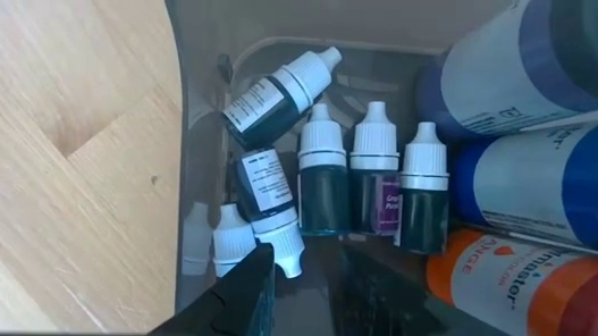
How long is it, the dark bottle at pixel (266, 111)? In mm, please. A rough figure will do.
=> 52
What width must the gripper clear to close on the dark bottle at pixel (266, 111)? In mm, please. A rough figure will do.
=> 18
